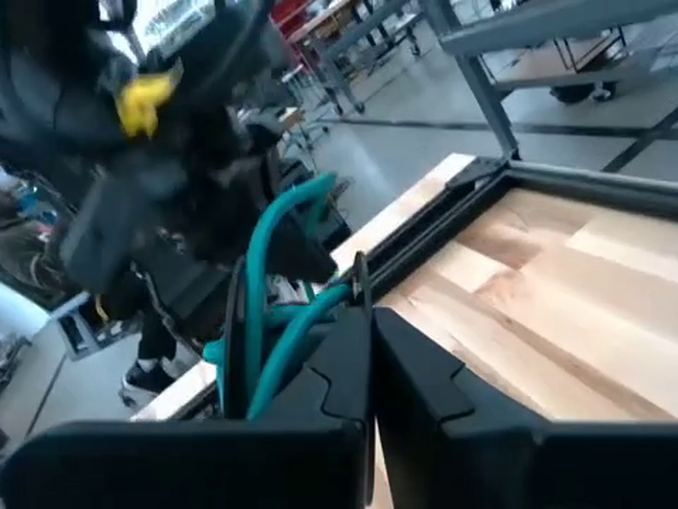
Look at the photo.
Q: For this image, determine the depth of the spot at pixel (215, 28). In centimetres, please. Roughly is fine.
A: About 20 cm
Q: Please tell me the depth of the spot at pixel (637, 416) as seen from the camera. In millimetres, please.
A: About 274 mm
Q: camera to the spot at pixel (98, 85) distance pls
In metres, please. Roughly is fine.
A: About 0.21 m
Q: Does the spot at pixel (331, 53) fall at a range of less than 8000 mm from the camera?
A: Yes
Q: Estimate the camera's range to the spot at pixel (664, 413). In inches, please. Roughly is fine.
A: About 11 in
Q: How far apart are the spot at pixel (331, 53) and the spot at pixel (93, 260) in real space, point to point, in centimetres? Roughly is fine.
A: About 496 cm
